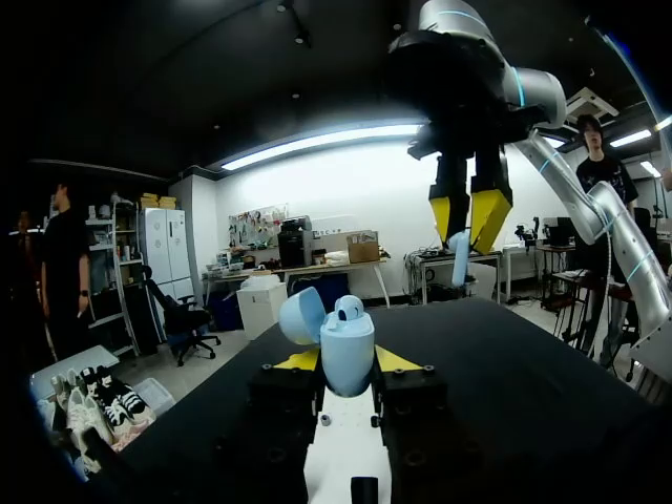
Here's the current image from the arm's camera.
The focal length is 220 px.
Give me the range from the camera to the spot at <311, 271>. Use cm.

Roughly 268.5 cm from the viewpoint.

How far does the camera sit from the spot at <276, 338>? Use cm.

It's about 53.9 cm away.

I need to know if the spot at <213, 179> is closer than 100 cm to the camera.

no

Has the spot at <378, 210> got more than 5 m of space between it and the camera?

no

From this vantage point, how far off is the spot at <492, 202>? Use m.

Close to 0.106 m.

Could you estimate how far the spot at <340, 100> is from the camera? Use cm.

256.9 cm.

